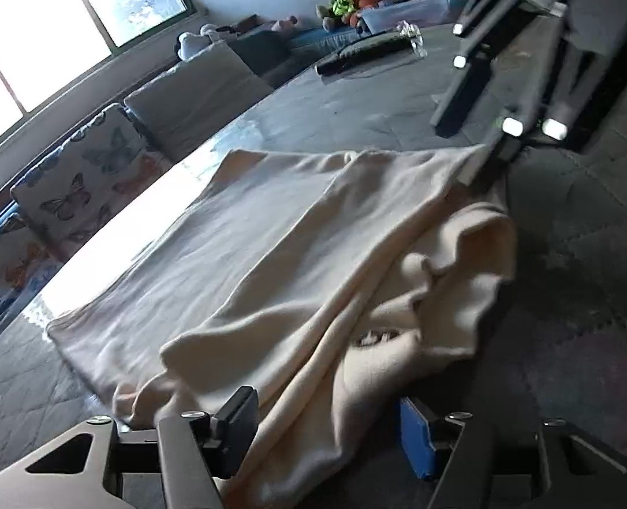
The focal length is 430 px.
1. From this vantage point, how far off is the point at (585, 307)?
0.164 m.
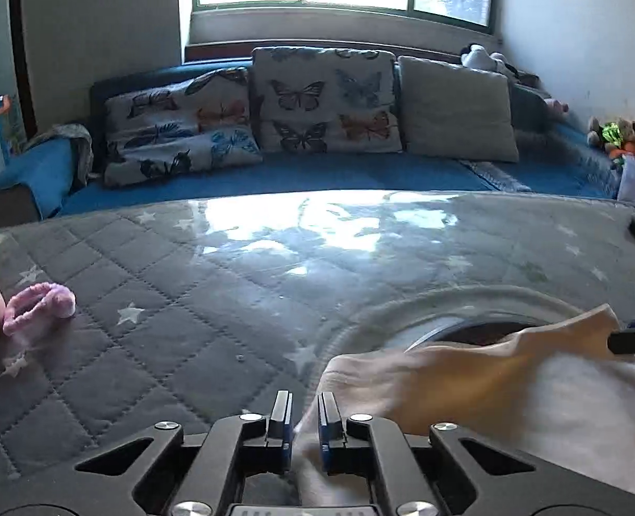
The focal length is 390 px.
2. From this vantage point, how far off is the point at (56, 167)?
1.116 m.
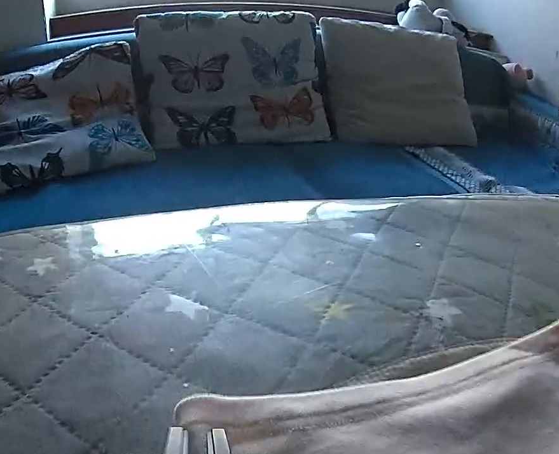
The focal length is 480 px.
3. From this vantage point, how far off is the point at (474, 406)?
0.212 m.
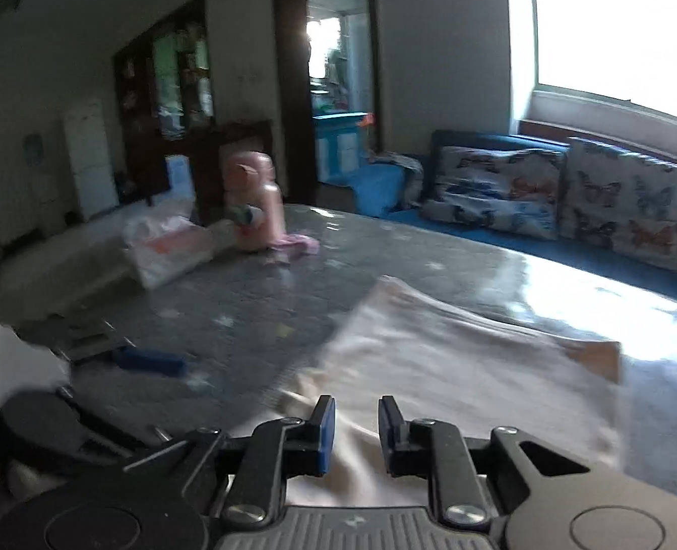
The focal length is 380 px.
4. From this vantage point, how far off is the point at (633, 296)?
0.421 m.
